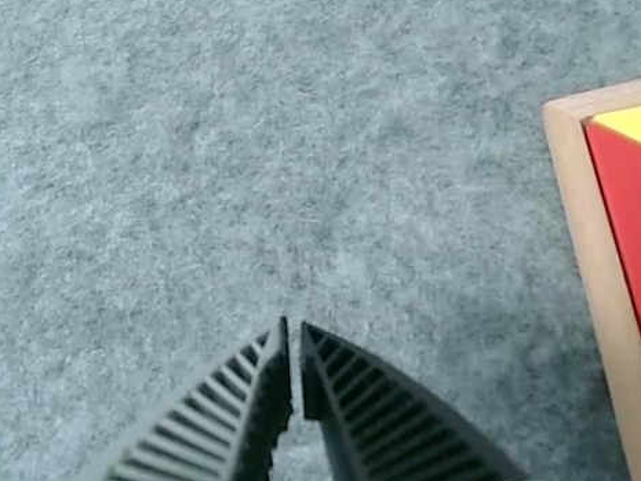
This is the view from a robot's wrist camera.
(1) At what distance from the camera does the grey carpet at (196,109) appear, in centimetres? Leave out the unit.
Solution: 25.0
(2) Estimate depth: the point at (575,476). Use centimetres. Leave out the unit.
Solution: 15.0
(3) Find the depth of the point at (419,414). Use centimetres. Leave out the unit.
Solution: 9.8
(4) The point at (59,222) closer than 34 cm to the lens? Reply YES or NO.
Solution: YES
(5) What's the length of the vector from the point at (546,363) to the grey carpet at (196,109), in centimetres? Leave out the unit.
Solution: 16.3
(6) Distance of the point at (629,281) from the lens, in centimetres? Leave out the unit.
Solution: 15.6
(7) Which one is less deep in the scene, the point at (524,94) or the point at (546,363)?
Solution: point at (546,363)
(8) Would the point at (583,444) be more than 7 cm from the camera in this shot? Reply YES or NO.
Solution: YES
